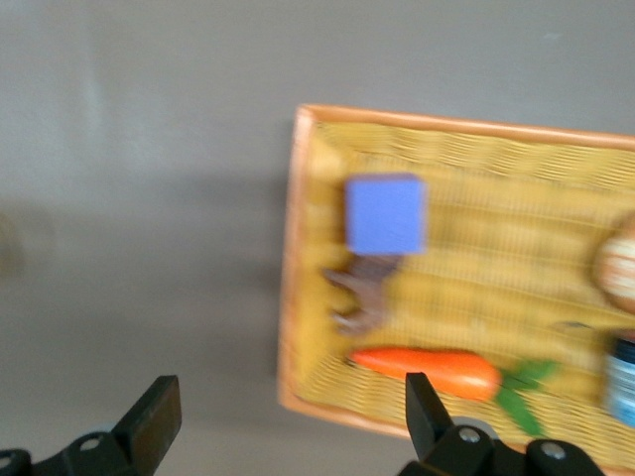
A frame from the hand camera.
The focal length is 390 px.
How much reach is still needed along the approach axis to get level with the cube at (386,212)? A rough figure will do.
About 0.16 m
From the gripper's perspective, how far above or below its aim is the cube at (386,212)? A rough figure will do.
Up by 0.06 m
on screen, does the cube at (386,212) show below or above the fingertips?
Above
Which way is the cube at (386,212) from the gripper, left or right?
Right
